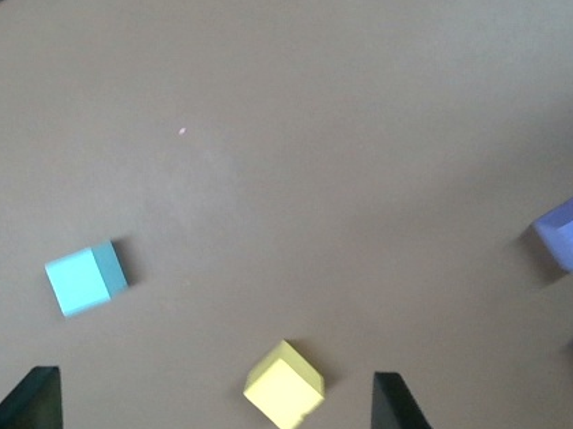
The image puts pixel column 163, row 421 at a depth of 64.7 cm.
Pixel column 263, row 422 is at a depth of 64.1 cm.
The estimated depth of pixel column 412, row 170 from the camera is 60.6 cm.
Pixel column 516, row 308 is at a depth of 61.6 cm.
Measured in 3D, the distance from pixel column 294, row 424 to pixel column 36, row 82 is 49.7 cm.
Looking through the camera, pixel column 294, row 424 is about 58.0 cm away.
